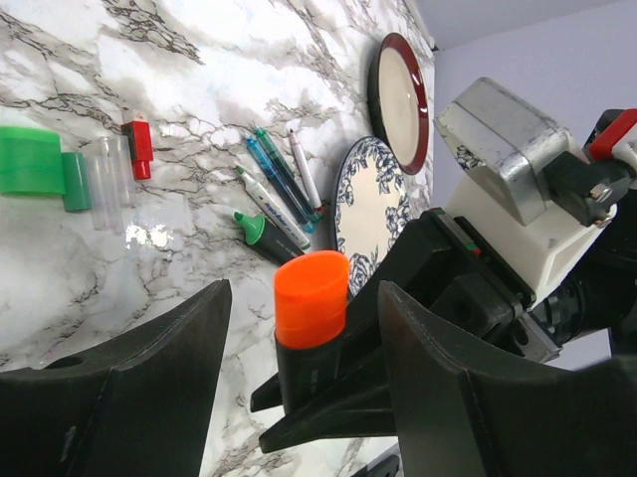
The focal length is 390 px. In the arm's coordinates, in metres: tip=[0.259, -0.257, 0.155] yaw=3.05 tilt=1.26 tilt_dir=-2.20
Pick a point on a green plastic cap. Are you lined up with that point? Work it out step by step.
Green plastic cap: at (76, 199)
Where the gripper would land if it went straight down: (107, 287)
Gap right in the picture ≈ -0.024 m
Gap up in the picture ≈ 0.046 m
Picture right, in the arm's axes = (cos(yaw), sin(yaw)) = (cos(3.05), sin(3.05)) = (-0.996, 0.091)
Picture up, in the arm's axes = (-sin(yaw), cos(yaw)) = (-0.091, -0.996)
Move = gap right × picture right + gap up × picture up = -0.024 × (-0.996, 0.091) + 0.046 × (-0.091, -0.996) = (0.020, -0.048) m
New position = tip + move = (0.259, -0.257) + (0.020, -0.048) = (0.279, -0.305) m
Length of the move = √(0.020² + (-0.048)²) = 0.052 m
Lined up (within 0.02 m)? 0.052 ≥ 0.02, so no
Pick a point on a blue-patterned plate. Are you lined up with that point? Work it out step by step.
Blue-patterned plate: at (370, 211)
Where the gripper would land if it went straight down: (107, 287)
Gap right in the picture ≈ 0.325 m
Gap up in the picture ≈ 0.087 m
Picture right, in the arm's axes = (cos(yaw), sin(yaw)) = (cos(3.05), sin(3.05)) = (-0.996, 0.091)
Picture up, in the arm's axes = (-sin(yaw), cos(yaw)) = (-0.091, -0.996)
Move = gap right × picture right + gap up × picture up = 0.325 × (-0.996, 0.091) + 0.087 × (-0.091, -0.996) = (-0.332, -0.057) m
New position = tip + move = (0.259, -0.257) + (-0.332, -0.057) = (-0.073, -0.314) m
Length of the move = √((-0.332)² + (-0.057)²) = 0.337 m
Lined up (within 0.02 m)? 0.337 ≥ 0.02, so no
